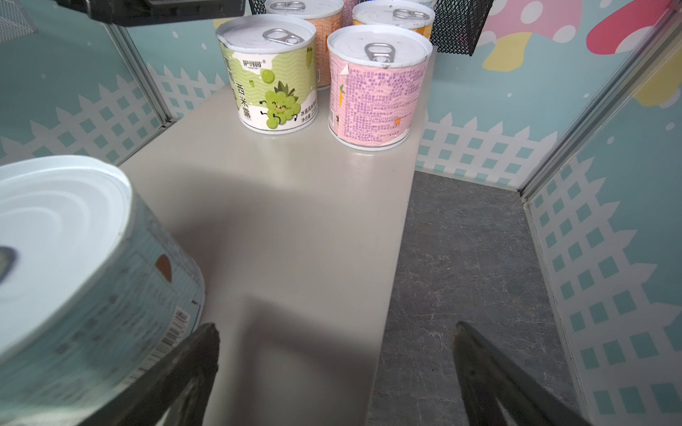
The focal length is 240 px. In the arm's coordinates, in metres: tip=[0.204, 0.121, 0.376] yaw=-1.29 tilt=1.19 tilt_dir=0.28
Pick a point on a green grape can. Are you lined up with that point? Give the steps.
Green grape can: pixel (266, 43)
Going straight down, the gripper lands at: (332, 352)
Offset right in the picture ≈ -0.048 m
Offset up in the picture ≈ 0.171 m
Picture right, in the arm's axes = (cos(yaw), sin(yaw)) = (cos(-1.29), sin(-1.29)) = (0.277, -0.961)
Picture up, in the arm's axes = (-sin(yaw), cos(yaw)) = (0.961, 0.277)
Move = offset right · picture right + offset up · picture up = -0.048 · (0.277, -0.961) + 0.171 · (0.961, 0.277) = (0.151, 0.093) m
Target = tip + move = (0.204, 0.121) + (0.151, 0.093) = (0.355, 0.214) m
Distance to move = √(0.151² + 0.093²) = 0.177 m
Lined up (within 0.02 m)? 0.177 ≥ 0.02, so no
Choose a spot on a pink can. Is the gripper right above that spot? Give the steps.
Pink can: pixel (377, 55)
Going straight down, the gripper lands at: (332, 352)
Offset right in the picture ≈ 0.030 m
Offset up in the picture ≈ 0.153 m
Picture right, in the arm's axes = (cos(yaw), sin(yaw)) = (cos(-1.29), sin(-1.29)) = (0.277, -0.961)
Picture up, in the arm's axes = (-sin(yaw), cos(yaw)) = (0.961, 0.277)
Move = offset right · picture right + offset up · picture up = 0.030 · (0.277, -0.961) + 0.153 · (0.961, 0.277) = (0.155, 0.014) m
Target = tip + move = (0.204, 0.121) + (0.155, 0.014) = (0.359, 0.135) m
Distance to move = √(0.155² + 0.014²) = 0.156 m
Lined up (within 0.02 m)? 0.156 ≥ 0.02, so no
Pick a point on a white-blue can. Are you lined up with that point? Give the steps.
White-blue can: pixel (103, 283)
Going straight down, the gripper lands at: (332, 352)
Offset right in the picture ≈ -0.064 m
Offset up in the picture ≈ 0.004 m
Picture right, in the arm's axes = (cos(yaw), sin(yaw)) = (cos(-1.29), sin(-1.29)) = (0.277, -0.961)
Picture up, in the arm's axes = (-sin(yaw), cos(yaw)) = (0.961, 0.277)
Move = offset right · picture right + offset up · picture up = -0.064 · (0.277, -0.961) + 0.004 · (0.961, 0.277) = (-0.014, 0.063) m
Target = tip + move = (0.204, 0.121) + (-0.014, 0.063) = (0.190, 0.184) m
Distance to move = √((-0.014)² + 0.063²) = 0.065 m
Lined up (within 0.02 m)? 0.065 ≥ 0.02, so no
